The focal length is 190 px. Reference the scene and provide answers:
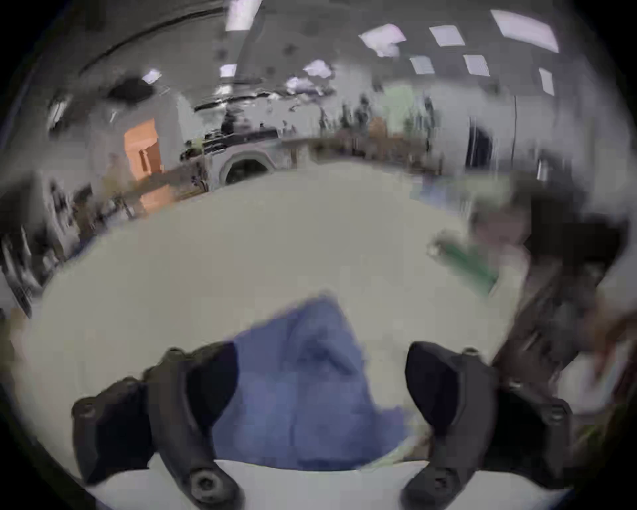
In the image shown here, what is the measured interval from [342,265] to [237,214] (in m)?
0.376

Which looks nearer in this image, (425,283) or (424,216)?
(425,283)

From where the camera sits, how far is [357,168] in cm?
104.3

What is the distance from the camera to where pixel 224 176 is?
121.0 cm

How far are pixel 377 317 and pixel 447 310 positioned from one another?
0.403 feet

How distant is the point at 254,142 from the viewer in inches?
46.11

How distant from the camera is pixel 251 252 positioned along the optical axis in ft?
1.219

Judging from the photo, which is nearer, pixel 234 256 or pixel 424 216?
pixel 234 256

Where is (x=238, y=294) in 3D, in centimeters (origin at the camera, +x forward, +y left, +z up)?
(28.1, 12.8, -6.1)

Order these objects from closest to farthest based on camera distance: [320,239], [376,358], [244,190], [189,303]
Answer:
[376,358] → [189,303] → [320,239] → [244,190]

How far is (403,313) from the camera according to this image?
9.92 inches

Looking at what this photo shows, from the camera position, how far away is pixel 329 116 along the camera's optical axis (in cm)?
552.5

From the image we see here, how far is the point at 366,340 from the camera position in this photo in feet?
0.724

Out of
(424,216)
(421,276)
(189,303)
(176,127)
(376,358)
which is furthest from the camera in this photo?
(176,127)

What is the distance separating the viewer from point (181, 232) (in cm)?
45.9

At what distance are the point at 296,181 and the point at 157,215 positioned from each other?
0.652 metres

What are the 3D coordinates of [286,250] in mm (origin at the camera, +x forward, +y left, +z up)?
(378, 65, 11)

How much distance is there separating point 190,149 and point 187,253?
2.564m

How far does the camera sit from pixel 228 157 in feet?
3.750

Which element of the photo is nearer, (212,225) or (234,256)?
(234,256)

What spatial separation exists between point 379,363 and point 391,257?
0.221 metres

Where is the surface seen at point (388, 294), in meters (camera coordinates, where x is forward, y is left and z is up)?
(0.284, -0.110, -0.061)

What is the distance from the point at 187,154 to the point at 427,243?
9.406 ft
